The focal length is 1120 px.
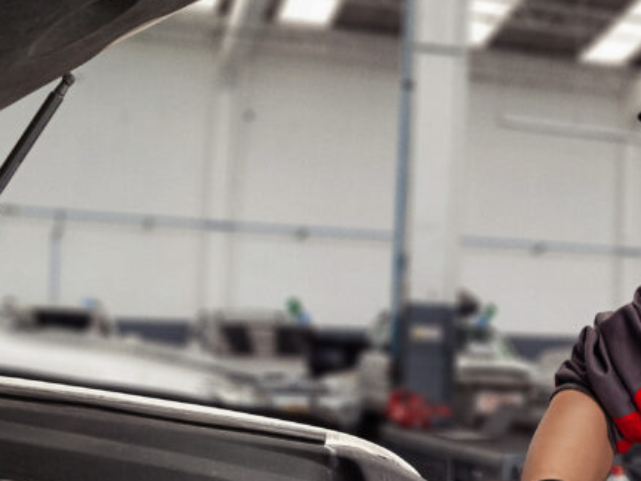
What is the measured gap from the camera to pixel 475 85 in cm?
1634

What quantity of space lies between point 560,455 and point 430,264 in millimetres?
6012

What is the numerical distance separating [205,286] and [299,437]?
13805 mm

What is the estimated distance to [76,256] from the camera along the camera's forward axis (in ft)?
50.2

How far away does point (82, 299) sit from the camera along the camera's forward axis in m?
15.3

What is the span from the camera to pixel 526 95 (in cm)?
1639

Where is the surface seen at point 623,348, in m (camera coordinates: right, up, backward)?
(0.46, -0.17, -1.66)

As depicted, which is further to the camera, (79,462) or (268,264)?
(268,264)

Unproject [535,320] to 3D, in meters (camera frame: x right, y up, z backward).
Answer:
(3.17, -1.19, -16.45)

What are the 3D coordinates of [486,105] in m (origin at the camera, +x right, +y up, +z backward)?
(2.41, 1.97, -16.26)

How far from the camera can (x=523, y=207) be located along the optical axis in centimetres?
1624

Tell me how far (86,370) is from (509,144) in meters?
11.1

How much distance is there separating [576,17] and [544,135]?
1.93 meters

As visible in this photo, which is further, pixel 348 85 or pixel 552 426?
pixel 348 85

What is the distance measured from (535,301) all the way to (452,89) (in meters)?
9.21

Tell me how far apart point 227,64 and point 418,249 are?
8.41m

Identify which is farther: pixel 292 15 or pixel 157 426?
pixel 292 15

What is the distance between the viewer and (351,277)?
53.0ft

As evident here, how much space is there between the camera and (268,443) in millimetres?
1805

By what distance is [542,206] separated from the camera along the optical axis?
642 inches

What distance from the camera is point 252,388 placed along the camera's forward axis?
681 centimetres
